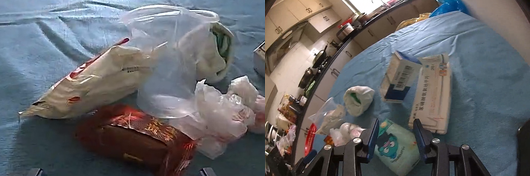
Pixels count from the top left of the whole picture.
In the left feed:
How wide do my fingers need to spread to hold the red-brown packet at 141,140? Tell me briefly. 3.4 centimeters
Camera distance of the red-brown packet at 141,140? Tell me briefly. 15.6 centimeters, roughly.
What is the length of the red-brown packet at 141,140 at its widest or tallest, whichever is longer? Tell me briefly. close to 7.4 centimeters
